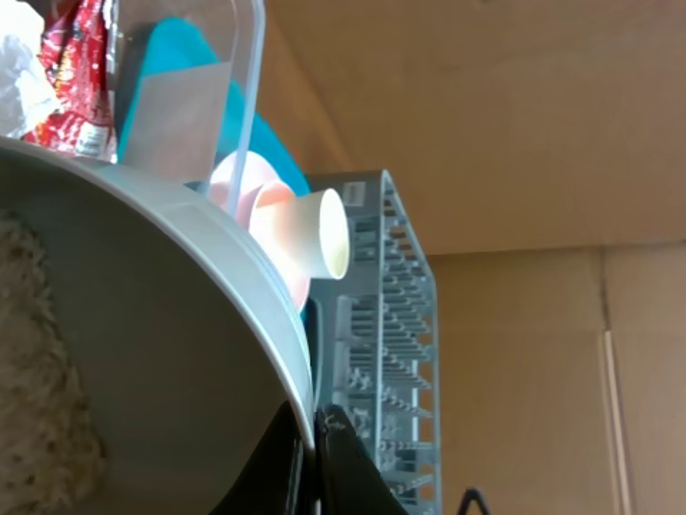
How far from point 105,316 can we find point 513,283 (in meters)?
1.209

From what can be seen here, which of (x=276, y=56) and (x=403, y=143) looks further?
(x=403, y=143)

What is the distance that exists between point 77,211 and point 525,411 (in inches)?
46.56

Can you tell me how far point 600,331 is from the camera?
3.695ft

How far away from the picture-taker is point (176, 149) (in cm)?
24.8

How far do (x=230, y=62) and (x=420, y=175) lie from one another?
0.634 meters

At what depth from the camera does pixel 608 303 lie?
3.738 ft

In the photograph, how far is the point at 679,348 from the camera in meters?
1.061

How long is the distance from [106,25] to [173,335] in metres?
0.195

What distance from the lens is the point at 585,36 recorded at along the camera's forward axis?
552 millimetres

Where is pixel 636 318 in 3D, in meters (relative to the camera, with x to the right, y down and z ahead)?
(0.675, 0.140, 1.110)

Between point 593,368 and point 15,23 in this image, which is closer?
point 15,23

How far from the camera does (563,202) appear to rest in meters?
0.924

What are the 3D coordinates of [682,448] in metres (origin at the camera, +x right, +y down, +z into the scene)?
(0.698, 0.394, 0.997)

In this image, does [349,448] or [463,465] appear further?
[463,465]

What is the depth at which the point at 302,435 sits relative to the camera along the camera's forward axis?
7.4 cm

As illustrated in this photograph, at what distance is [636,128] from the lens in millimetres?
703
